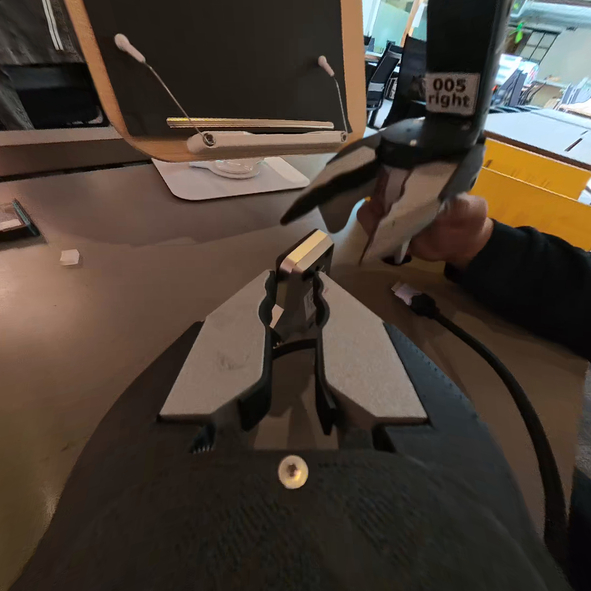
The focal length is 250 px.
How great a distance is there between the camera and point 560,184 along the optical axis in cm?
41.0

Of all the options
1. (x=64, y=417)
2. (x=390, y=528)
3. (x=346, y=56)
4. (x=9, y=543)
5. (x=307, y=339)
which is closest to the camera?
(x=390, y=528)

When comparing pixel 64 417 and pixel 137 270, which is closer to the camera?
pixel 64 417

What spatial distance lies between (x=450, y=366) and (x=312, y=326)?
0.129 m

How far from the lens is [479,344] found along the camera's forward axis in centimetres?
24.1

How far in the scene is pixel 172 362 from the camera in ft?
0.256

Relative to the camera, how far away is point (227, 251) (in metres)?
0.282

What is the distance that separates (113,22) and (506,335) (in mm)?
456

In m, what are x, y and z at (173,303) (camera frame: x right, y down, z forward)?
(-0.108, 0.007, 0.222)

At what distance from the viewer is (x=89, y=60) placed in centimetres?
20.4

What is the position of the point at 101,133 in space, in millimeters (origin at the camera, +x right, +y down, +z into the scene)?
(-342, -284, 443)

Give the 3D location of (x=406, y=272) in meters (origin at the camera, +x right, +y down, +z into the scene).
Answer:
(0.138, -0.029, 0.313)

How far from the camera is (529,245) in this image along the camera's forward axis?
0.259 m

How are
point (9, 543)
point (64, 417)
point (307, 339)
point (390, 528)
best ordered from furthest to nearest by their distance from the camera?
point (307, 339) > point (64, 417) > point (9, 543) > point (390, 528)

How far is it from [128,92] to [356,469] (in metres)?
0.314

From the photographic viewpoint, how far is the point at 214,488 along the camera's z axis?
0.047 m

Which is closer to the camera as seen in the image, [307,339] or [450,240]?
[307,339]

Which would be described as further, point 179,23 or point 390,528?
point 179,23

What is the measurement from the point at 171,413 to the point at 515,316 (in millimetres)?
350

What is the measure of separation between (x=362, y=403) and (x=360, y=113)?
43.7 cm

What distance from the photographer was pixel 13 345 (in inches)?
6.88

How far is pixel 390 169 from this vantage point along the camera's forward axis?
217 millimetres

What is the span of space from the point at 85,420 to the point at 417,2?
784.0cm
